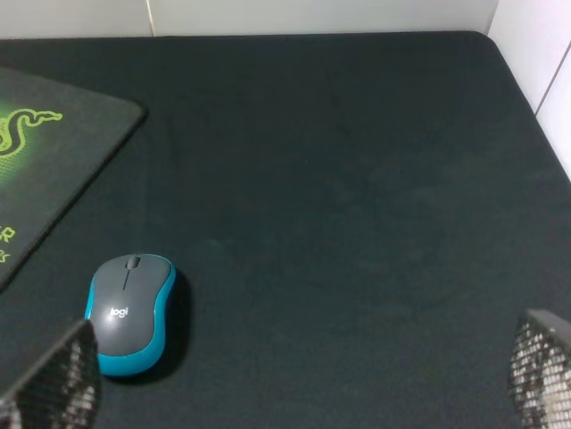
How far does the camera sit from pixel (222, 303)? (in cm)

40.8

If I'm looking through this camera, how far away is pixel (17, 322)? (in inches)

15.6

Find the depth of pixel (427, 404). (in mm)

364

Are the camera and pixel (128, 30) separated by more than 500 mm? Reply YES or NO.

YES

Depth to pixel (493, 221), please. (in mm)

468

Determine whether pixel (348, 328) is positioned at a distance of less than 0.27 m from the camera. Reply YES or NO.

NO

